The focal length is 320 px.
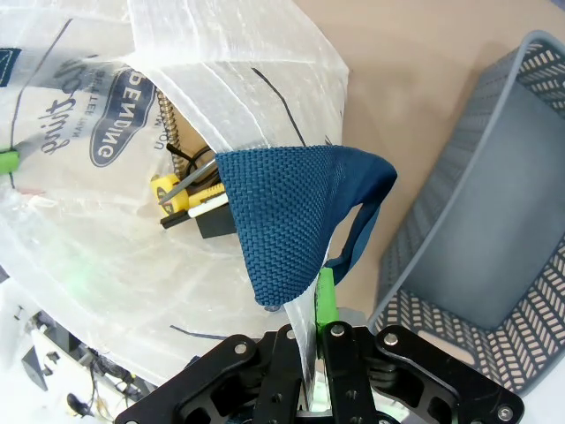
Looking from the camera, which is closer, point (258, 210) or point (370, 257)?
point (258, 210)

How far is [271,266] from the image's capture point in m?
0.097

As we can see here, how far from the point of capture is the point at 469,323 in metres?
0.402

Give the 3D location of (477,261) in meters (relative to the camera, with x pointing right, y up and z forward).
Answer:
(0.261, -0.052, 0.363)

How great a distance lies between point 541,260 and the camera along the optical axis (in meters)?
0.329

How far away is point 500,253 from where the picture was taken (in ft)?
1.143

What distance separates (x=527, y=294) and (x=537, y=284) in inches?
0.89

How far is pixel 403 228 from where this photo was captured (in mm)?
358

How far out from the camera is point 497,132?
0.316 m

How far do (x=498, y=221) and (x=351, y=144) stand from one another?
0.698 feet

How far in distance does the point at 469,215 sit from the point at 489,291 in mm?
118

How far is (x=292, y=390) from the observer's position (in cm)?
7.6

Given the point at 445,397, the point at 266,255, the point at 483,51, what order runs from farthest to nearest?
the point at 483,51 > the point at 266,255 > the point at 445,397

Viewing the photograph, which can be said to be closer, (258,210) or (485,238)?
(258,210)

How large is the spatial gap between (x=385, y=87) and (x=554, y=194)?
264mm

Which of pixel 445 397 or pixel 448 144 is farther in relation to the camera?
pixel 448 144

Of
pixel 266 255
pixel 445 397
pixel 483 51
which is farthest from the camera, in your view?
pixel 483 51

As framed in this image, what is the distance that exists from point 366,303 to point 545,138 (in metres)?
0.329

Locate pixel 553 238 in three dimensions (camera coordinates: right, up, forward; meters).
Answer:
(0.368, -0.022, 0.314)

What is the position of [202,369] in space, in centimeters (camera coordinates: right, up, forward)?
(-2.2, -4.3, 8.6)

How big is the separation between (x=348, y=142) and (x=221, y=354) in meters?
0.334

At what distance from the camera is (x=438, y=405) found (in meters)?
0.074

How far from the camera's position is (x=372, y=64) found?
343mm
